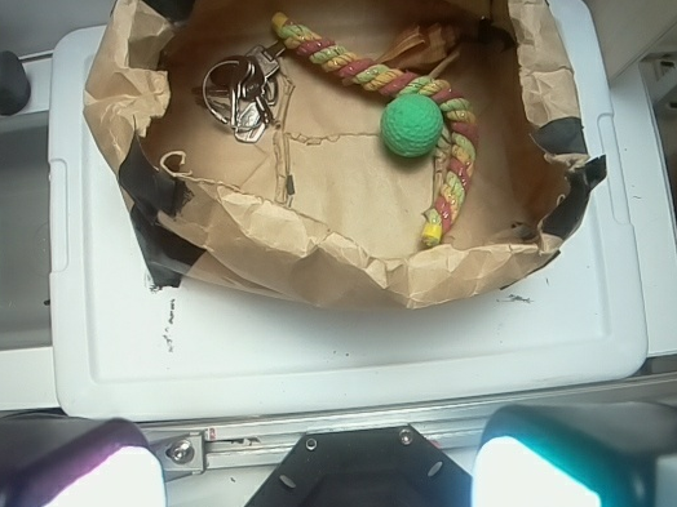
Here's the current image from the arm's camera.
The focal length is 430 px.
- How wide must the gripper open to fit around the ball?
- 4.4 cm
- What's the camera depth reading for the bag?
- 20.2 cm
